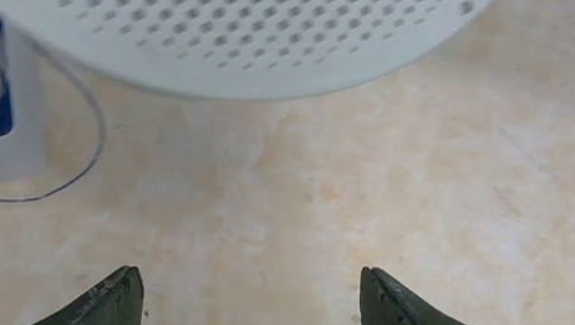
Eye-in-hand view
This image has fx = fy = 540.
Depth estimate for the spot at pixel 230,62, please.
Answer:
134 mm
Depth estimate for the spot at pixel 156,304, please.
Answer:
323 mm
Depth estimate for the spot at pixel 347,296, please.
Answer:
337 mm
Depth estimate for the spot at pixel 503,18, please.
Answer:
434 mm
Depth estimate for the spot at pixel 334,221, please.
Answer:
356 mm
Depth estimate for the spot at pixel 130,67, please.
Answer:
126 mm
